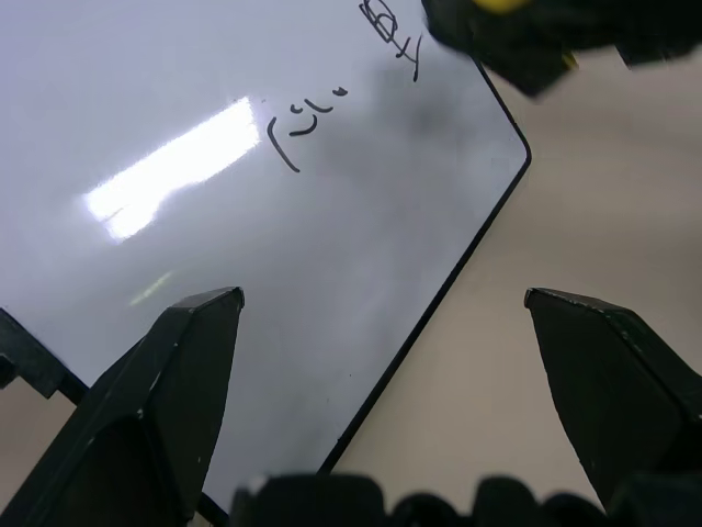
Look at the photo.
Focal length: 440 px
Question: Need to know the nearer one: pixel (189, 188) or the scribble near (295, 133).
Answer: pixel (189, 188)

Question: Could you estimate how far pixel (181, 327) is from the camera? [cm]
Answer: around 7.1 cm

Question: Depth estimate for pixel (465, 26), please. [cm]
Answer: around 14.2 cm

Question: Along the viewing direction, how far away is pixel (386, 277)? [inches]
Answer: around 8.3 in

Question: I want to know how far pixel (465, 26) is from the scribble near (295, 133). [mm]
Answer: around 83 mm

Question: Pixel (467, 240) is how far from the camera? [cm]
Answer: around 25.2 cm

